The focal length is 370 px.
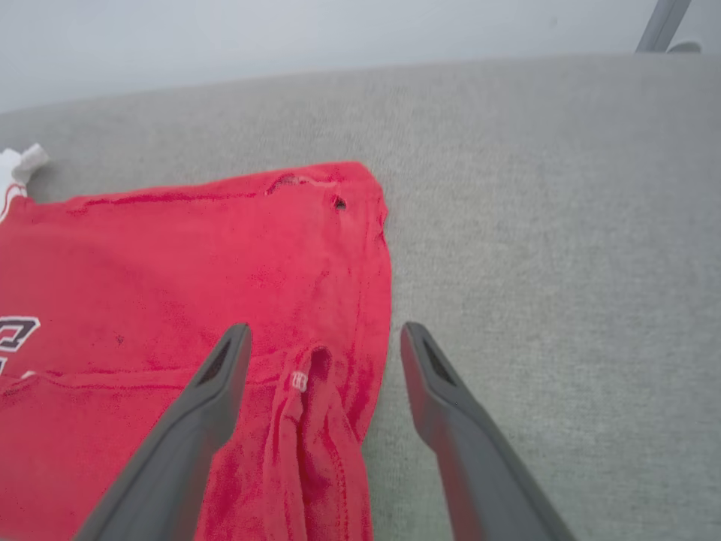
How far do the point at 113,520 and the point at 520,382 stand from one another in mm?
174

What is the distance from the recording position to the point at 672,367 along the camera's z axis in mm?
184

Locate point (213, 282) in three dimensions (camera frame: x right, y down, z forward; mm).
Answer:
(-89, 7, 214)

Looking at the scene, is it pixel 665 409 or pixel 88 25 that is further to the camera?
pixel 88 25

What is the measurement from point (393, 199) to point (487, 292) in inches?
3.30

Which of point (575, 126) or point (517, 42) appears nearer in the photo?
point (575, 126)

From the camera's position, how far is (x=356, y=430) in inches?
6.73

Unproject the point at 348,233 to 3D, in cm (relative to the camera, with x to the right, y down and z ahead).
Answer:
(-0.7, -2.2, 22.1)

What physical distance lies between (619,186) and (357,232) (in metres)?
0.164

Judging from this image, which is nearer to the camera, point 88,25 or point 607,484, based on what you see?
point 607,484

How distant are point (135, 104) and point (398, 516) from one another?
0.419 metres

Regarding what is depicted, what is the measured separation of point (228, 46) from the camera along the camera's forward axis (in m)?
0.460

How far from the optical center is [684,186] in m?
0.240

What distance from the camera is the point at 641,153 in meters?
0.257

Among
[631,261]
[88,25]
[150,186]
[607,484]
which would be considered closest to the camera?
[607,484]

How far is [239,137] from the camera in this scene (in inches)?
11.69

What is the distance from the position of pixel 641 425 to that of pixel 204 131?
34.7 cm

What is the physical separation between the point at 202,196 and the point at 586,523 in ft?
0.886

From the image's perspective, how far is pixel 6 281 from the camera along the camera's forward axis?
0.231m

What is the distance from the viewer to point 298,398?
0.152 metres

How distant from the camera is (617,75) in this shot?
0.312m

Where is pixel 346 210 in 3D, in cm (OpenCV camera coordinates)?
(-0.9, -3.7, 22.8)

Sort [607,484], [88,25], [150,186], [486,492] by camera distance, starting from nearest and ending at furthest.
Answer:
1. [486,492]
2. [607,484]
3. [150,186]
4. [88,25]
